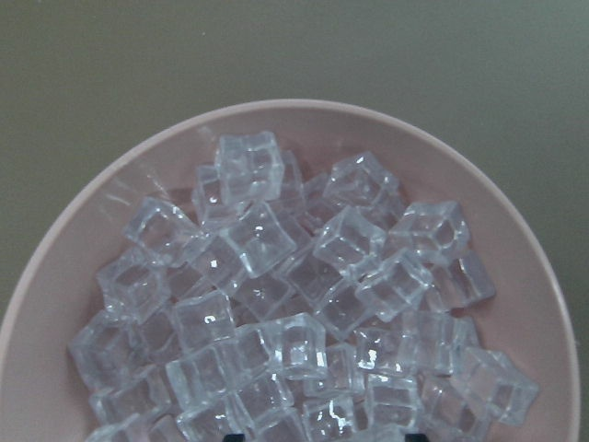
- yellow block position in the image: Yellow block not found.
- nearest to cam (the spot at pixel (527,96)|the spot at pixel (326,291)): The spot at pixel (326,291).
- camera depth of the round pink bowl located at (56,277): 15.0 cm.
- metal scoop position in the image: No metal scoop in view.
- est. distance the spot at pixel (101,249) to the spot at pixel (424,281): 13.6 cm.
